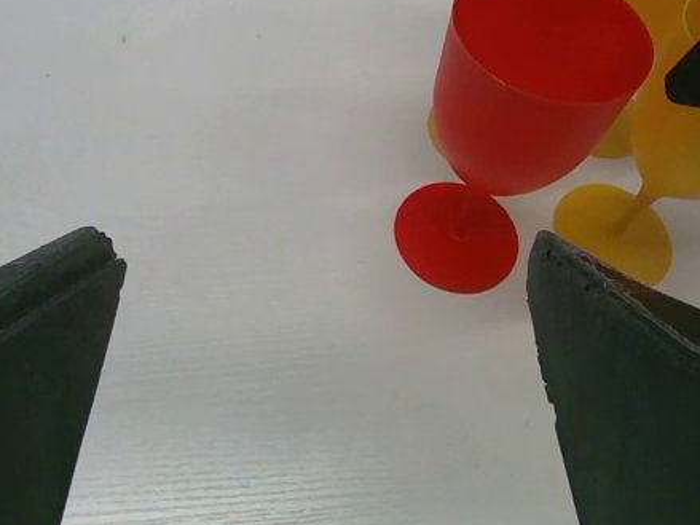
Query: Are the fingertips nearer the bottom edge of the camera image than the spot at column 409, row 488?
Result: no
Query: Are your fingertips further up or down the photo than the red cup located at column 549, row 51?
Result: down
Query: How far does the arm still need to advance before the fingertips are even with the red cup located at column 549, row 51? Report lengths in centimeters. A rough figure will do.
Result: 16 cm
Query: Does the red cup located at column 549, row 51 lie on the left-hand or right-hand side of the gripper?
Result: right
